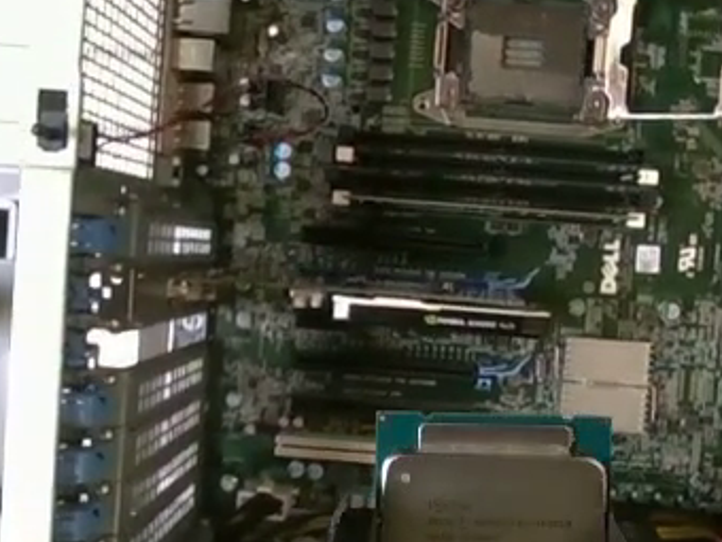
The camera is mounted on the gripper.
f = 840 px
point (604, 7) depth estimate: 39 centimetres
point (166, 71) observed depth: 38 centimetres
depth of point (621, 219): 40 centimetres
